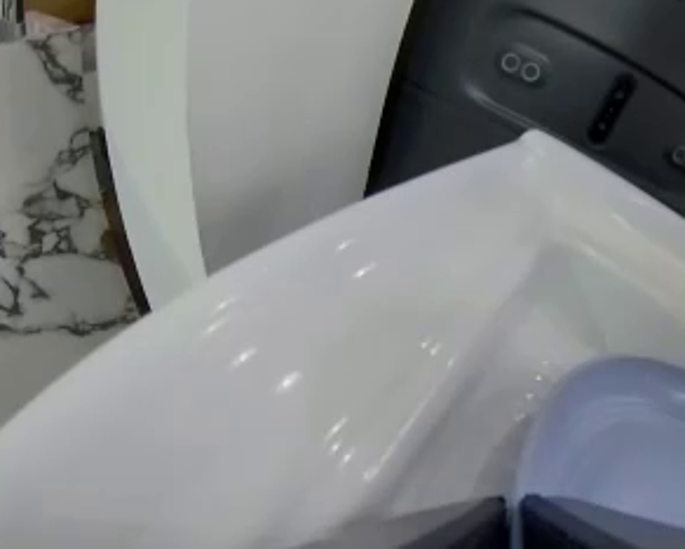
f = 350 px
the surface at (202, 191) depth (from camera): 12.3in.
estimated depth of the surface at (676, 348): 6.2in.
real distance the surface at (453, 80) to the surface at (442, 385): 16.0in.
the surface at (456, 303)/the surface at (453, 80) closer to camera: The surface at (456, 303).
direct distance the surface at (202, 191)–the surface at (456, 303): 10.0in.
